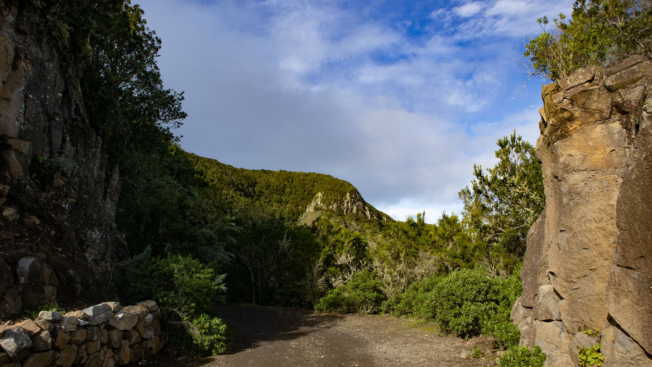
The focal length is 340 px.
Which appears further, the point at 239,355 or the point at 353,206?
the point at 353,206

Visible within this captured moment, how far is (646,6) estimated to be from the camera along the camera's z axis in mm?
9344

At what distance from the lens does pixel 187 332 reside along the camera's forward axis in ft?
27.6

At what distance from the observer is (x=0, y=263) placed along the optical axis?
5.98 meters

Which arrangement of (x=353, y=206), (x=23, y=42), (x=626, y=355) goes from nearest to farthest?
(x=626, y=355) → (x=23, y=42) → (x=353, y=206)

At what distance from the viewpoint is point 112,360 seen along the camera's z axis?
6.62 metres

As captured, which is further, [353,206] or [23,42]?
[353,206]

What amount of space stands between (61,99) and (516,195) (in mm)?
14287

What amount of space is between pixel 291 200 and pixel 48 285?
105 ft

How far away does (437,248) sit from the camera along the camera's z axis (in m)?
15.3

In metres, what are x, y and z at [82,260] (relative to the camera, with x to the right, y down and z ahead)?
(-5.63, 1.77, 7.93)

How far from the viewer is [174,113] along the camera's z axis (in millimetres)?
13891

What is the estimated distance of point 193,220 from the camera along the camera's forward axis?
18.6 metres

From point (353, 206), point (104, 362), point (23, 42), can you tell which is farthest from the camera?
point (353, 206)

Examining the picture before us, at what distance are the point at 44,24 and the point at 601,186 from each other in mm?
12121

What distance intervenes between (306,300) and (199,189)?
10676 millimetres

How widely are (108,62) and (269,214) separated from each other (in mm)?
14075

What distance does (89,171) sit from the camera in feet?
30.3

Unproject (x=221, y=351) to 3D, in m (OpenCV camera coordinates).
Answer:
(-2.55, 4.07, 8.33)

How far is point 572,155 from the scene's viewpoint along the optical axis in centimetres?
541

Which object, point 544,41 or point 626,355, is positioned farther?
point 544,41

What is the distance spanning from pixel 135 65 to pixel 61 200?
6113 mm

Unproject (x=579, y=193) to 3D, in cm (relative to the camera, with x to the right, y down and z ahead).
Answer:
(390, 15, 527)
